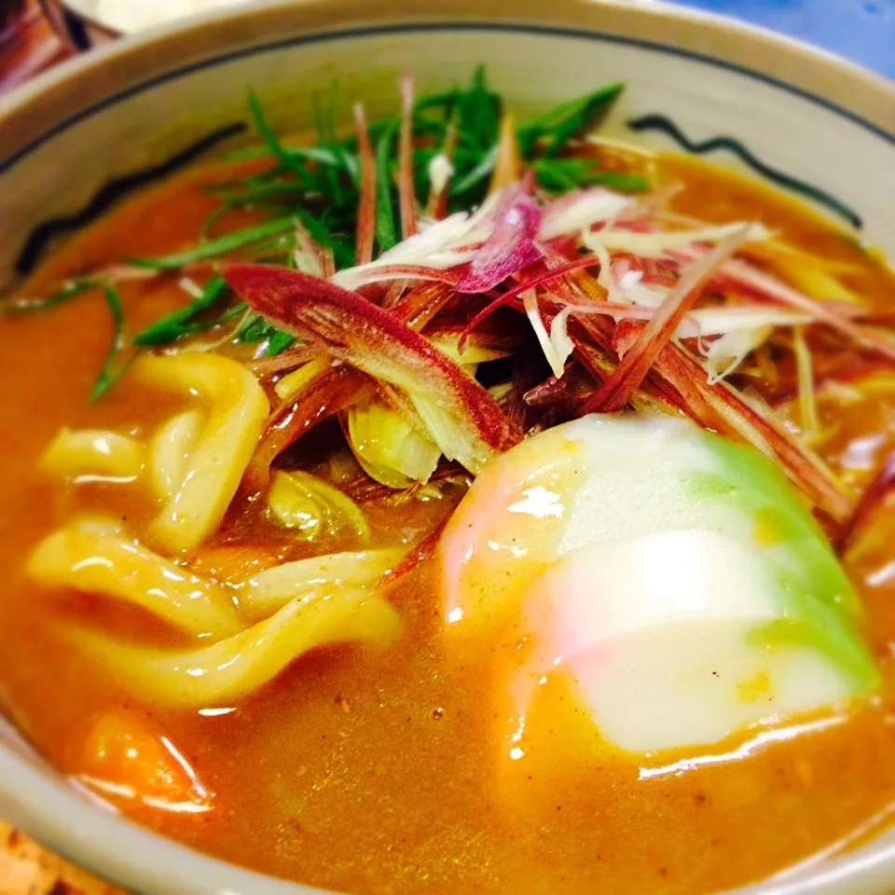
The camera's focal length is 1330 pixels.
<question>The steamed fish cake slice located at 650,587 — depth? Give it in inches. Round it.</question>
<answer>Approx. 7 inches</answer>
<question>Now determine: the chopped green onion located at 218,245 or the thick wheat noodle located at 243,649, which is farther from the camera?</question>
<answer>The chopped green onion</answer>
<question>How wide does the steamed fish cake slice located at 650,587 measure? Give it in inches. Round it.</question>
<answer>Approx. 2 inches</answer>
